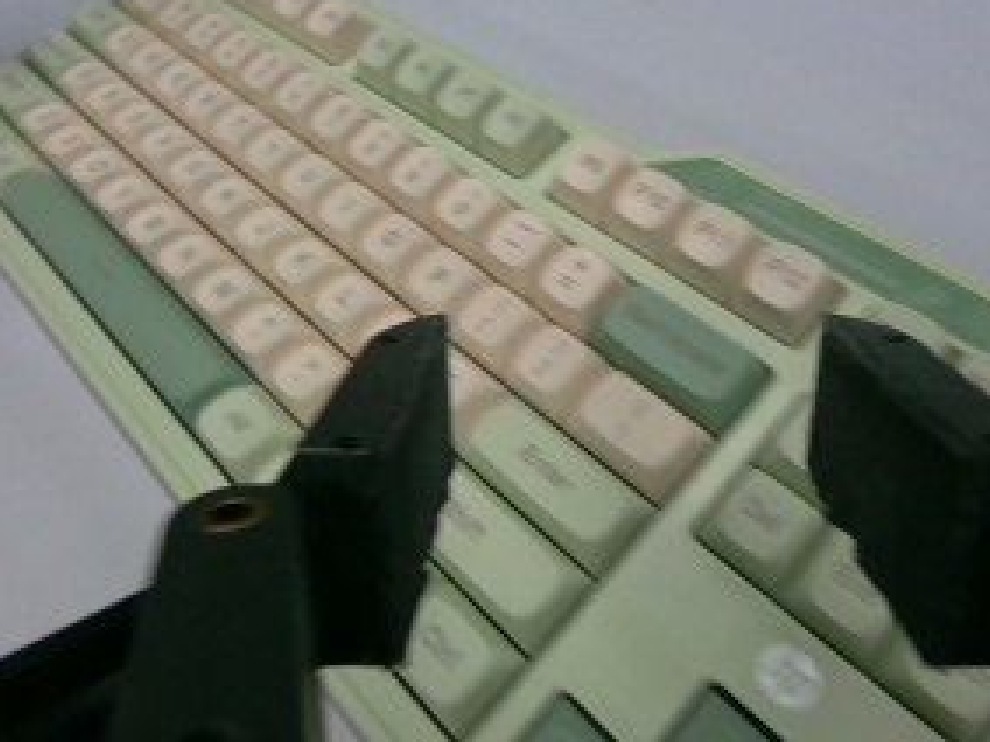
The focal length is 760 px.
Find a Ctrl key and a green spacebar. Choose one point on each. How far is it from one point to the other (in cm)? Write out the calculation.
Ctrl key: at (467, 663), depth ~ 13.7 cm
Green spacebar: at (187, 365), depth ~ 18.4 cm
Gap in the image plane ~ 9.0 cm
Depth gap = 18.4 - 13.7 = 4.7 cm
Distance = sqrt(gap in the image plane**2 + depth gap**2) = sqrt(9.0**2 + 4.7**2) = 10.2 cm
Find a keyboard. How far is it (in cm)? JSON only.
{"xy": [250, 176], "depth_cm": 22.5}
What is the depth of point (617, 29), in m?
0.272
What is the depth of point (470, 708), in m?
0.135
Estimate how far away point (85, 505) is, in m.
0.193
